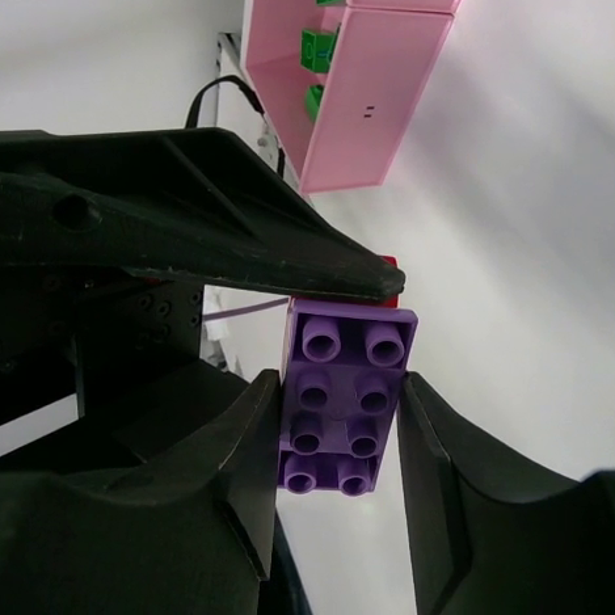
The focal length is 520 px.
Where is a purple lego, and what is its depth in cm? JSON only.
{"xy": [348, 352], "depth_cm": 13.2}
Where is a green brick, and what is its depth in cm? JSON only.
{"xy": [316, 43], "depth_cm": 44.2}
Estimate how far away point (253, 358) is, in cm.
92.6
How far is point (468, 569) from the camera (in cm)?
6.5
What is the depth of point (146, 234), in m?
0.12
